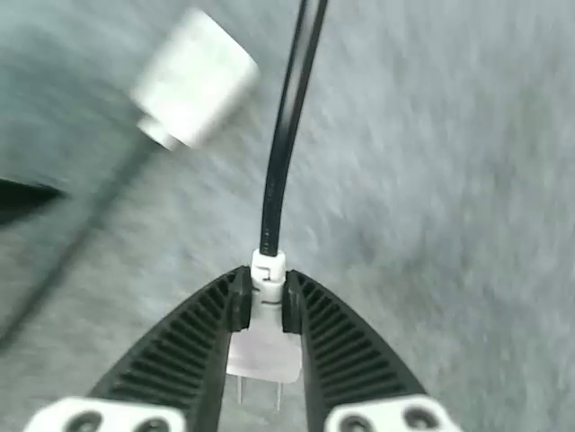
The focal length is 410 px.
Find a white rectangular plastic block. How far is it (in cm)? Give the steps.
Position in the image: (202, 72)
Endpoints: (147, 133), (231, 37)
Apparent size = √((231 - 147)² + (133 - 37)²) = 128 px
Physical size ≈ 6.4 cm
Depth = focal length · physical size / apparent size = 410 · 6.4 / 128 = 20.5 cm
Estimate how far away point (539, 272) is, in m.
0.232
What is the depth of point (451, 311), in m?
0.229
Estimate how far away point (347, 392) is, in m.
0.084
